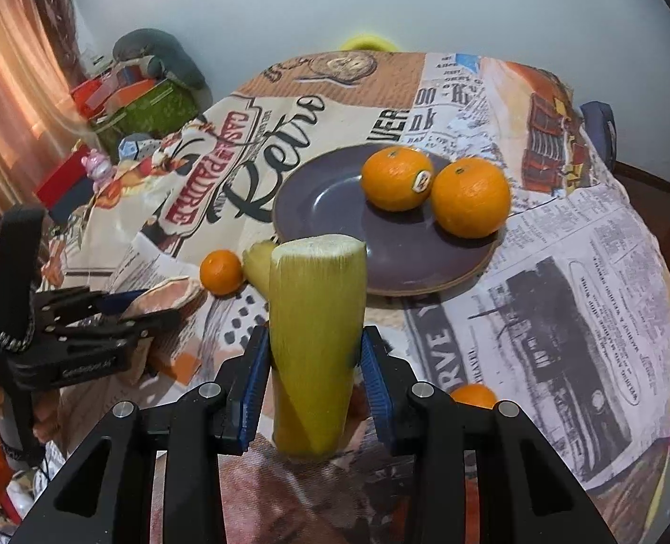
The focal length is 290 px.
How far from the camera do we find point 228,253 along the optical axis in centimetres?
22.2

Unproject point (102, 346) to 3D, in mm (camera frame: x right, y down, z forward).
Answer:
(-136, 46, 129)

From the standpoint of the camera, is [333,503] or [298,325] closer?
[298,325]

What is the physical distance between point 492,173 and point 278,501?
0.836 ft

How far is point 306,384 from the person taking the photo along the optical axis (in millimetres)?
102

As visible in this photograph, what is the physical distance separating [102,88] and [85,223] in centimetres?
113.5

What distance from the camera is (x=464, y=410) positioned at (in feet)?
0.226

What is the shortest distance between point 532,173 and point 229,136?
0.419m

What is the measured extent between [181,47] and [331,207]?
1.526m

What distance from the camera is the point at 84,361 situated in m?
0.113

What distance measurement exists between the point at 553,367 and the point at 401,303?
0.122 metres

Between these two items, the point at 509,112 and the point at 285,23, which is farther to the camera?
the point at 285,23

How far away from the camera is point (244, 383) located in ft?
0.262

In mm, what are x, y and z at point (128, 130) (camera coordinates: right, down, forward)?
(-1003, -699, 1049)

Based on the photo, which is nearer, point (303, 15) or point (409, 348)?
point (409, 348)

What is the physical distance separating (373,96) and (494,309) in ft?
1.250

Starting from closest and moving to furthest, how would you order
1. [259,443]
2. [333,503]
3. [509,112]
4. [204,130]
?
[333,503]
[259,443]
[509,112]
[204,130]

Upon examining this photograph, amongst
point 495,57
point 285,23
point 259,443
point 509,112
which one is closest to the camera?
point 259,443

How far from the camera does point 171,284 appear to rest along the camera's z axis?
0.724 ft

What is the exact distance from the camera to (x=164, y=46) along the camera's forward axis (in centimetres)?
93.4

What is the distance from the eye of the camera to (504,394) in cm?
15.0

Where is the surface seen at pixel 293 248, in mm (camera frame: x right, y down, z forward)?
(-14, -8, 96)

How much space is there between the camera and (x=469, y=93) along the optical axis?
34.8 cm
